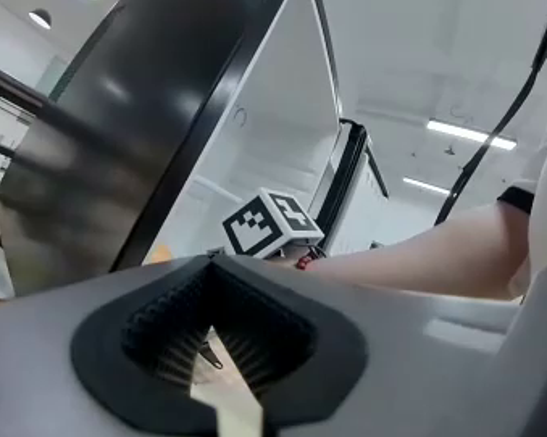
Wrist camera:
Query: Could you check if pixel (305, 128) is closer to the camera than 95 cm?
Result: yep
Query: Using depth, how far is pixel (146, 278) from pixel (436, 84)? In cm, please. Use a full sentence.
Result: Measured point to point, pixel (146, 278) and pixel (436, 84) are 420.6 cm apart.
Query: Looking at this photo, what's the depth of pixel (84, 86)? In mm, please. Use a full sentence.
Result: From where the picture was taken, pixel (84, 86) is about 188 mm away.
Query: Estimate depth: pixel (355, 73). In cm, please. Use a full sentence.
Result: The camera sees pixel (355, 73) at a depth of 330.4 cm.
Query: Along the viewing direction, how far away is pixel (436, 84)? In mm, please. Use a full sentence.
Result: Relative to the camera, pixel (436, 84) sits at a depth of 2983 mm.
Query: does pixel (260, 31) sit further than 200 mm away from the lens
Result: nope
